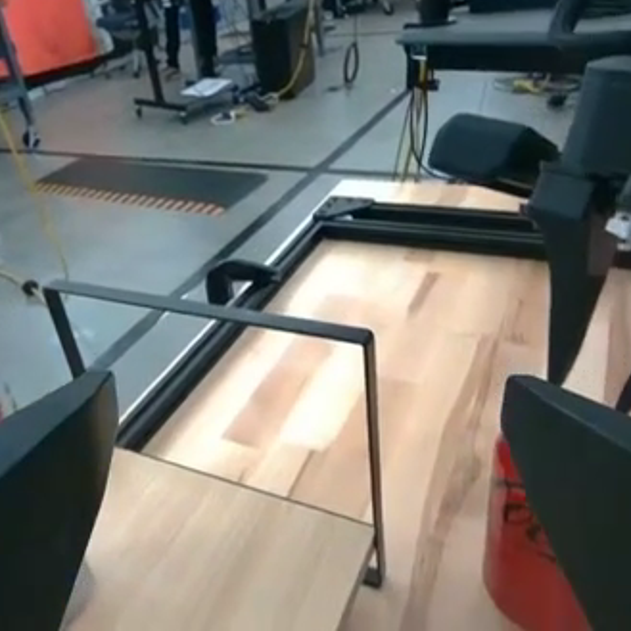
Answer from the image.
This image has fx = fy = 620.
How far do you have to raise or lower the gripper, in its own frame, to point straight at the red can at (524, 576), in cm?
Down: 18.1 centimetres.
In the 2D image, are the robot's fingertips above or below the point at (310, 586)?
Above.
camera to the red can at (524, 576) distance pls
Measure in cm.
30.5 centimetres.
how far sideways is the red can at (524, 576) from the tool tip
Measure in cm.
Right: 12.3 centimetres.
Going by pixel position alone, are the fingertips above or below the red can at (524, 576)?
Above.
